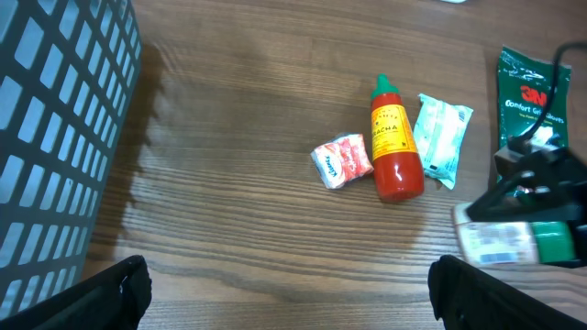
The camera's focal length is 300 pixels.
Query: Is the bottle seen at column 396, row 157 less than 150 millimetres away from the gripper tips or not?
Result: no
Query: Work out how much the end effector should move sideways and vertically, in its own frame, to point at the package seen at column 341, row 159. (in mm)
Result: 60 millimetres right, 87 millimetres down
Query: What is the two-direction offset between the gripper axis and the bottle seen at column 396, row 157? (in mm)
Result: 126 millimetres right, 79 millimetres down
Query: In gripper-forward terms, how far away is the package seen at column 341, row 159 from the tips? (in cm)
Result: around 27.0 centimetres
